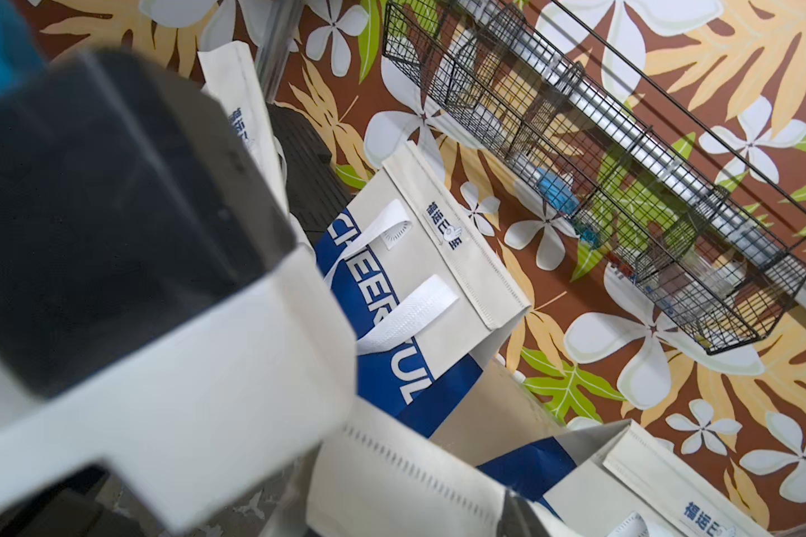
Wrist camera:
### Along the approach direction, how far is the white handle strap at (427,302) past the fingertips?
around 18.8 centimetres

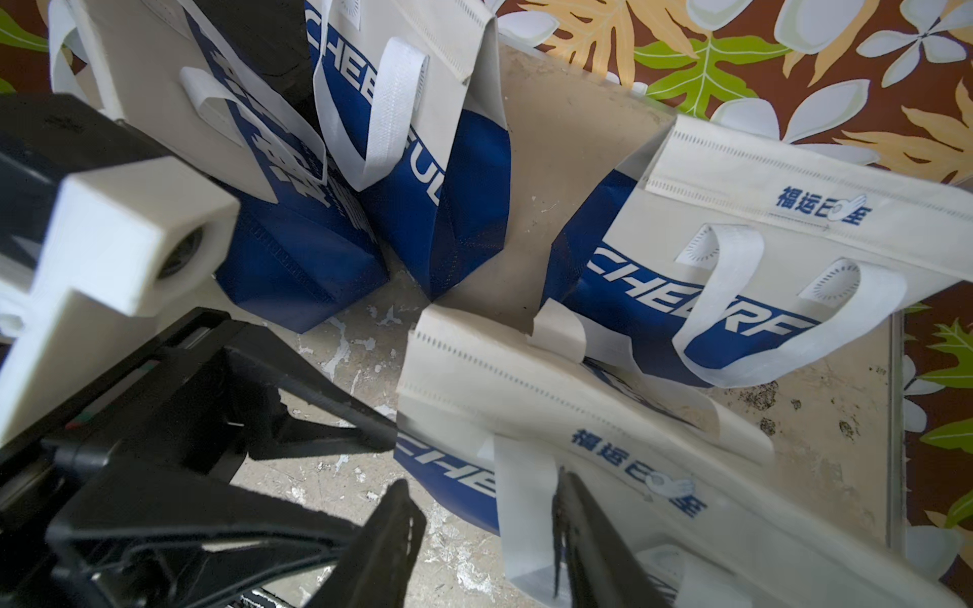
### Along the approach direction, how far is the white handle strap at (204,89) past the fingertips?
around 14.2 centimetres

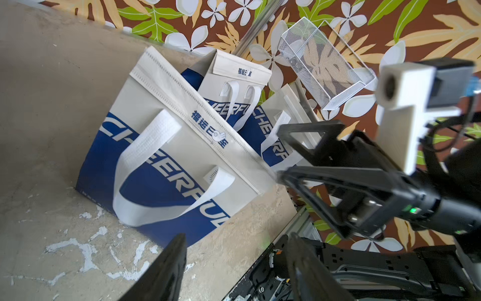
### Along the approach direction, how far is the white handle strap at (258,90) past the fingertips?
around 35.0 centimetres

